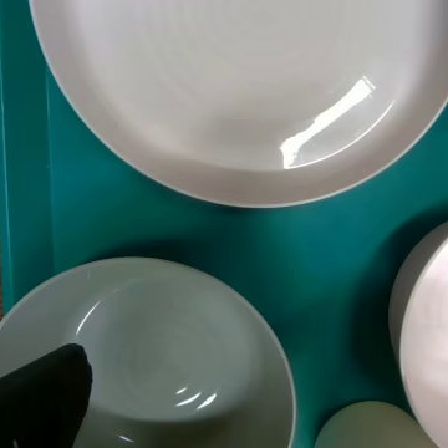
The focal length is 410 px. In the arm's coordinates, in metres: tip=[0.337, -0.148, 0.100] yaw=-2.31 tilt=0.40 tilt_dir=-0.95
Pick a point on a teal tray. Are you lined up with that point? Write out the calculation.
Teal tray: at (310, 256)
Where the gripper would land: (264, 281)
Gap right in the picture ≈ 0.022 m
Gap up in the picture ≈ 0.012 m
Picture right, in the arm's axes = (cos(yaw), sin(yaw)) = (cos(-2.31), sin(-2.31)) = (-0.674, -0.739)
Picture up, in the arm's axes = (-sin(yaw), cos(yaw)) = (0.739, -0.674)
Move = gap right × picture right + gap up × picture up = 0.022 × (-0.674, -0.739) + 0.012 × (0.739, -0.674) = (-0.006, -0.024) m
Goal = tip + move = (0.337, -0.148) + (-0.006, -0.024) = (0.331, -0.172) m
Distance to move = √((-0.006)² + (-0.024)²) = 0.025 m
Lined up (within 0.02 m)? 0.025 ≥ 0.02, so no
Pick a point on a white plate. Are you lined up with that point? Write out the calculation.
White plate: at (260, 100)
Where the gripper would land: (264, 281)
Gap right in the picture ≈ -0.003 m
Gap up in the picture ≈ 0.085 m
Picture right, in the arm's axes = (cos(yaw), sin(yaw)) = (cos(-2.31), sin(-2.31)) = (-0.674, -0.739)
Picture up, in the arm's axes = (-sin(yaw), cos(yaw)) = (0.739, -0.674)
Move = gap right × picture right + gap up × picture up = -0.003 × (-0.674, -0.739) + 0.085 × (0.739, -0.674) = (0.065, -0.055) m
Goal = tip + move = (0.337, -0.148) + (0.065, -0.055) = (0.402, -0.203) m
Distance to move = √(0.065² + (-0.055)²) = 0.085 m
Lined up (within 0.02 m)? 0.085 ≥ 0.02, so no
